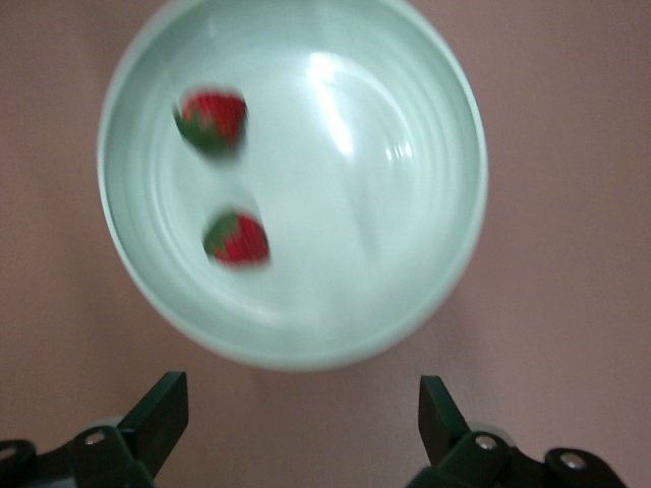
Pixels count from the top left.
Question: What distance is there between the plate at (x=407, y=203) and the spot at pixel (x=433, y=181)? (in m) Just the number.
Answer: 0.018

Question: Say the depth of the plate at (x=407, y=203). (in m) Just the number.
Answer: 0.215

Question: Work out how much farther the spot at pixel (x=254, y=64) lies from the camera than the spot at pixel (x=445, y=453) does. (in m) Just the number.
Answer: 0.093

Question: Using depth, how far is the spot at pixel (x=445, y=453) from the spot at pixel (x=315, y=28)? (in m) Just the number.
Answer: 0.195

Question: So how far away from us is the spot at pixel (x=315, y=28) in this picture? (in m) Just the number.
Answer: 0.198

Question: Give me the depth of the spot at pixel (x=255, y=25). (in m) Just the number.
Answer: 0.198

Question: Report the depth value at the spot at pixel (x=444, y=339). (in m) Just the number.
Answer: 0.233

